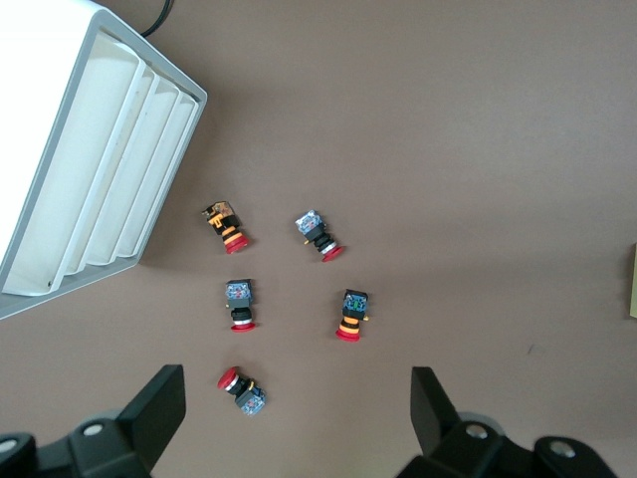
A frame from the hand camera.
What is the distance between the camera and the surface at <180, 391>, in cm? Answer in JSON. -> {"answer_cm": 15.0}
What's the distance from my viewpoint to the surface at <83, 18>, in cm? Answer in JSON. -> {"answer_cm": 29.0}
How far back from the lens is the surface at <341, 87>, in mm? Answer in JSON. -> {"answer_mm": 573}
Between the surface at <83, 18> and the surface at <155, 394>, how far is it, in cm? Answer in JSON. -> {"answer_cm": 30.2}
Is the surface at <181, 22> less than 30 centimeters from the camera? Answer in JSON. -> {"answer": false}
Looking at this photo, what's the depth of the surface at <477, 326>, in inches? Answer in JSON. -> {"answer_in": 24.5}
